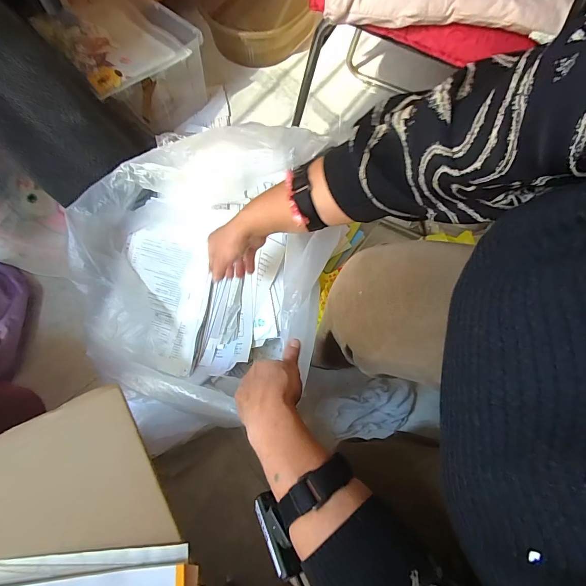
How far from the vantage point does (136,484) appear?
343 mm

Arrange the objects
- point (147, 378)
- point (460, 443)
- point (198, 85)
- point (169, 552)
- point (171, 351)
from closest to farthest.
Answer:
point (460, 443) → point (169, 552) → point (147, 378) → point (171, 351) → point (198, 85)

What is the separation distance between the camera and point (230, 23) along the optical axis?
1.056 metres

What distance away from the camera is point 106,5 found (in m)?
0.876

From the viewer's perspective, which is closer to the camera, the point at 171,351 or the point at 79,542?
the point at 79,542

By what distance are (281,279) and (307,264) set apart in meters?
0.205

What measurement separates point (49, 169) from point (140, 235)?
209mm

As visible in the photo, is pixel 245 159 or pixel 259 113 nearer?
pixel 245 159

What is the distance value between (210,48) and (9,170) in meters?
0.692

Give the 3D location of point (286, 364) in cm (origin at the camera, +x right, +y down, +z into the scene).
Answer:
(-0.7, 8.3, 37.3)

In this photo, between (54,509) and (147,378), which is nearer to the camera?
(54,509)

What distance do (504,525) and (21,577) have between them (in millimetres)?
423

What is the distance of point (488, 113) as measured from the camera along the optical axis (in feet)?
0.772

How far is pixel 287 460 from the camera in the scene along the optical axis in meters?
0.272

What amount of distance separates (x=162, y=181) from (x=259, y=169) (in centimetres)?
18.6

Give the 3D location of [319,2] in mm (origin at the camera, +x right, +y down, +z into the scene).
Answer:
(40, -443, 530)

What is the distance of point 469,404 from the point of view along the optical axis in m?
0.214

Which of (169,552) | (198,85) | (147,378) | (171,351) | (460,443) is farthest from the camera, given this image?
(198,85)

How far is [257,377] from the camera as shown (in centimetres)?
36.4

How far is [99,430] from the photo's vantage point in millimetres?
360

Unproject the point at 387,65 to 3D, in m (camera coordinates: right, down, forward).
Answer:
(0.294, -0.705, 1.061)

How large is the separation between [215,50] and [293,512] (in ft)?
4.127

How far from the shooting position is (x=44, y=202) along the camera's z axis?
83.1 cm
